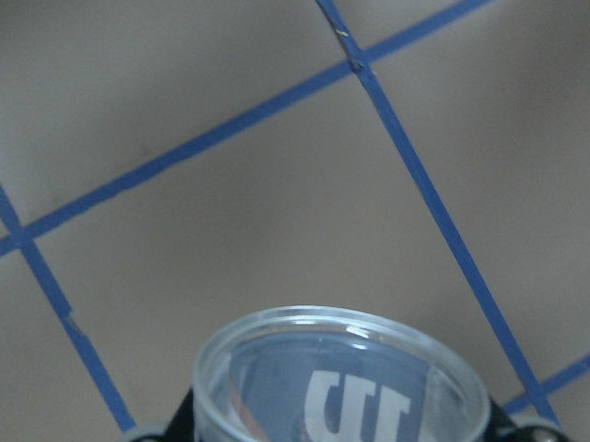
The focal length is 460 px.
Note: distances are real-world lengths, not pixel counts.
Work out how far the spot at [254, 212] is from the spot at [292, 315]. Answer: Approximately 3.4 inches
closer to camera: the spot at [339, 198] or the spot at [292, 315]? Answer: The spot at [292, 315]
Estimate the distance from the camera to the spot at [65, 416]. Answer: Approximately 11.3 inches
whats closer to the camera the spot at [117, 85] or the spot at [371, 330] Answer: The spot at [371, 330]
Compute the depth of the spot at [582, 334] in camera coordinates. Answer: Approximately 12.0 inches
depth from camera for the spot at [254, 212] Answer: Approximately 11.5 inches
